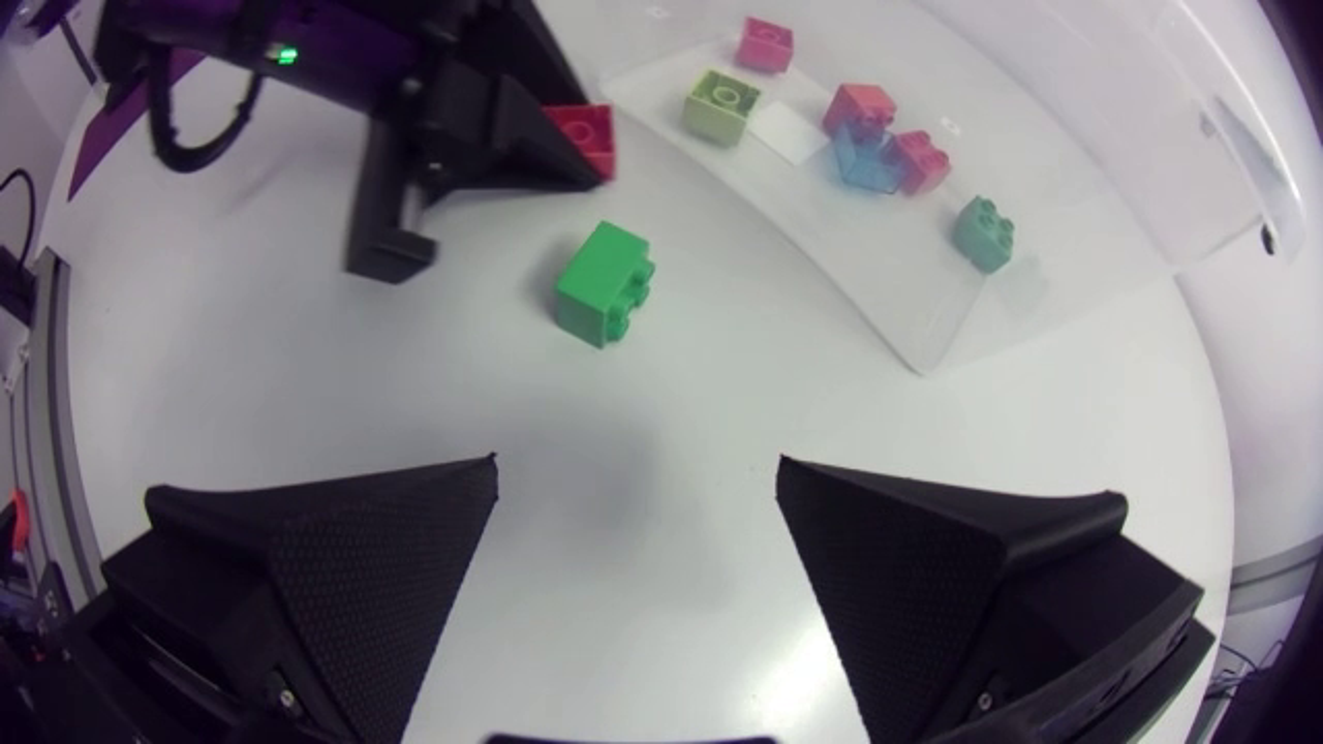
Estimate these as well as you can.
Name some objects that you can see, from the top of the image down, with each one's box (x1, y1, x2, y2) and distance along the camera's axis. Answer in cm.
1. green toy brick: [682, 70, 761, 147], 19.9 cm
2. red toy brick: [544, 105, 616, 180], 18.9 cm
3. teal toy brick: [556, 221, 655, 347], 14.8 cm

